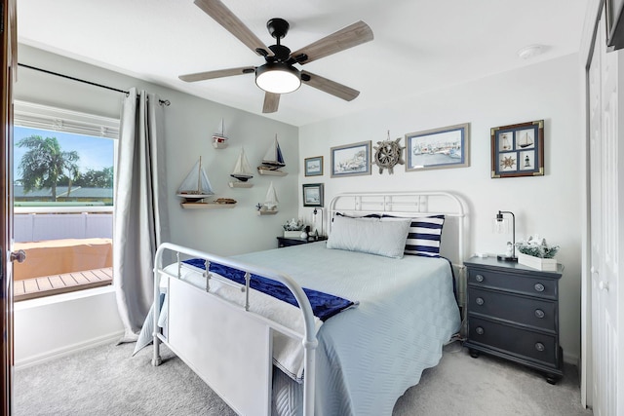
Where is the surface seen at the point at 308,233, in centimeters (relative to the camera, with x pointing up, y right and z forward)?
(-34, -5, 389)

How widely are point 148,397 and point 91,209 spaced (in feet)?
5.50

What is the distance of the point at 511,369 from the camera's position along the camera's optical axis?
2.12 m

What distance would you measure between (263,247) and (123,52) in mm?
2470

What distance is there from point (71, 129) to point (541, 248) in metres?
3.74

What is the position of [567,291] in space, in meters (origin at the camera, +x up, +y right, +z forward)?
(-0.65, 1.98, 2.24)

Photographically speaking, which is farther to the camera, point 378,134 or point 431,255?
point 378,134

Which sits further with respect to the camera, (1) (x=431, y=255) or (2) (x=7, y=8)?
(1) (x=431, y=255)

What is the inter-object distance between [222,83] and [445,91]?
216 centimetres

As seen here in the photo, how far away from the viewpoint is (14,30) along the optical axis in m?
1.23

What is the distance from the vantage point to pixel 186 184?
9.70ft

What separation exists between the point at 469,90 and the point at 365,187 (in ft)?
4.70

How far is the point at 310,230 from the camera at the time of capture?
13.1 feet

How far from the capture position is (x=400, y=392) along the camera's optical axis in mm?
1524

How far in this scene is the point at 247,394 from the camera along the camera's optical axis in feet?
4.42

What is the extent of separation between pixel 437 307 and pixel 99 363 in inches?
101

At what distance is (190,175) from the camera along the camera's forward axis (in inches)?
117

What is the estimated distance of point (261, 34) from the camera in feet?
6.49

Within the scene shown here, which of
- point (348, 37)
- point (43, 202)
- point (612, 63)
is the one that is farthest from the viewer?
point (43, 202)

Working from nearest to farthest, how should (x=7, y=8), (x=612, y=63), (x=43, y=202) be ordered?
(x=7, y=8)
(x=612, y=63)
(x=43, y=202)

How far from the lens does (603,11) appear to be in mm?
1334

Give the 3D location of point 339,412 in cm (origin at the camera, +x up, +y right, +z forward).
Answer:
(-83, 11, 117)

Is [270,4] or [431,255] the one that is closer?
[270,4]
